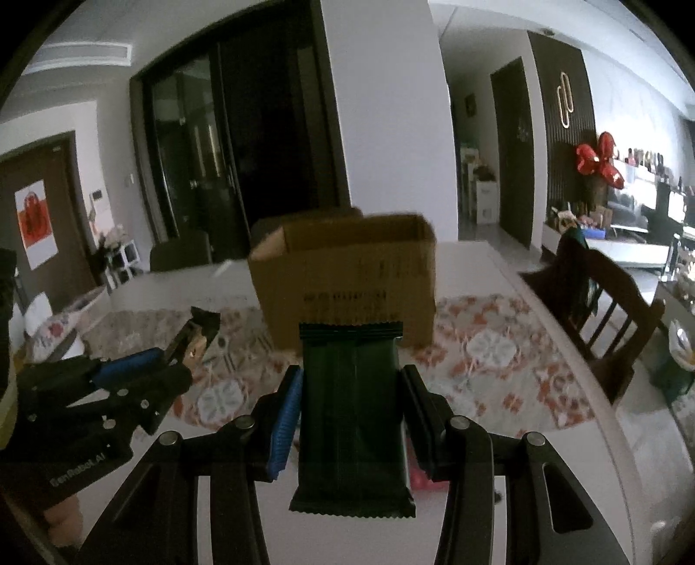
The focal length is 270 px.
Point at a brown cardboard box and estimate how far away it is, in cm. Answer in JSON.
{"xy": [348, 271], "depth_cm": 30.4}
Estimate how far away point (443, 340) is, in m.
0.36
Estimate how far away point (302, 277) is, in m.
0.32
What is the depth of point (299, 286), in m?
0.32
